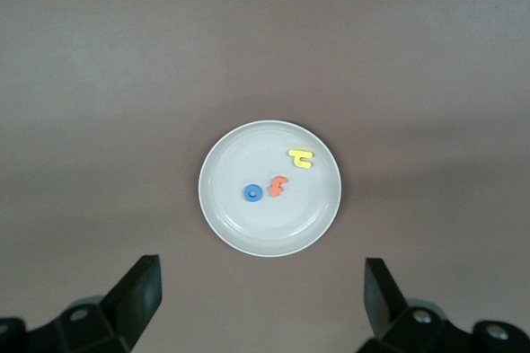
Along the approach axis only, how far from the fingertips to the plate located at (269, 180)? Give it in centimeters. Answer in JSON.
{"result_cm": 33.4}
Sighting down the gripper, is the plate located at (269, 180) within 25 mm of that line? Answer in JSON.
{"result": false}
